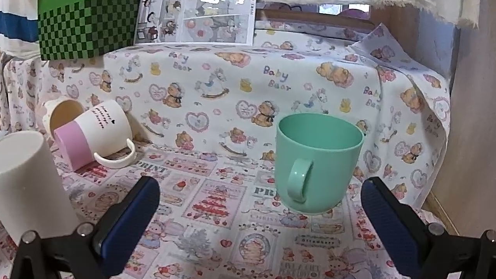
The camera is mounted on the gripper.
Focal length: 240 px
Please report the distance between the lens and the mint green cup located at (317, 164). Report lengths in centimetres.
20.1 cm.
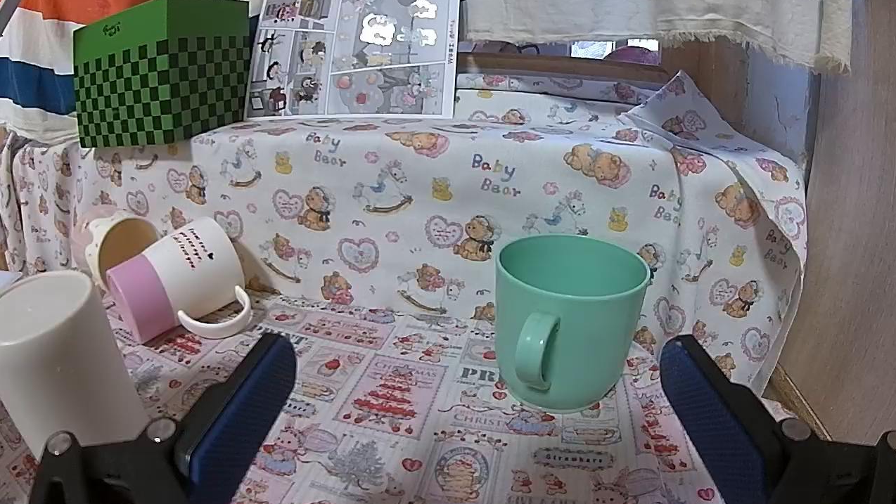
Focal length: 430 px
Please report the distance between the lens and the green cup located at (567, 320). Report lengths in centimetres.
20.9 cm.
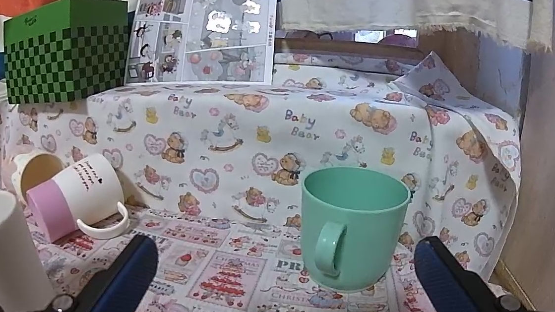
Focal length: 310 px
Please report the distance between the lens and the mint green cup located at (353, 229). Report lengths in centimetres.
20.9 cm.
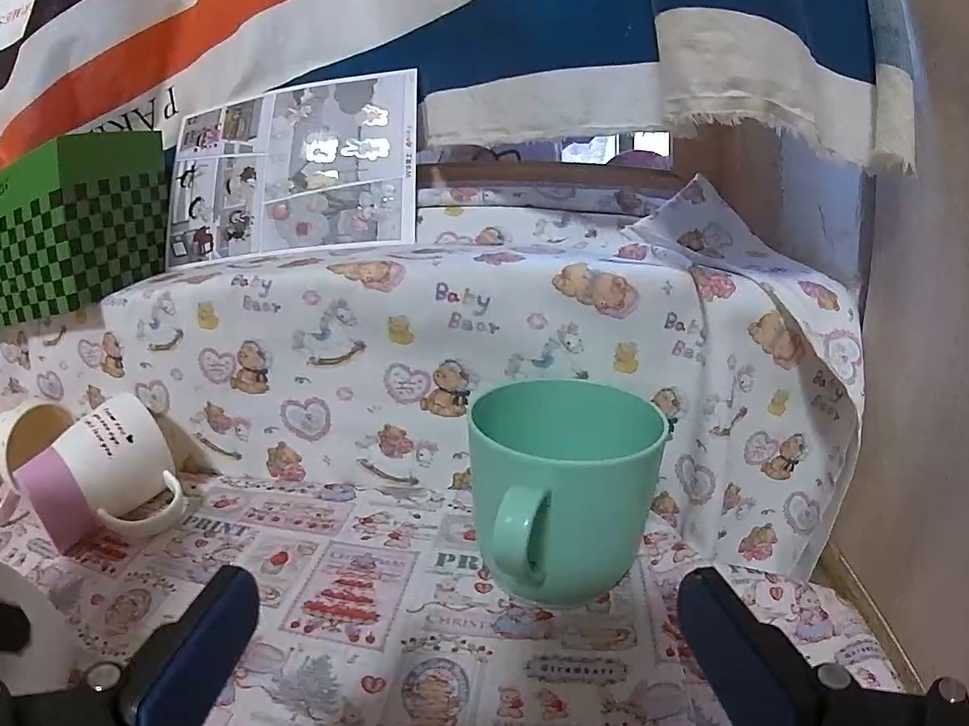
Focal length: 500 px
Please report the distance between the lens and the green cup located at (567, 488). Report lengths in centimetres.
18.7 cm.
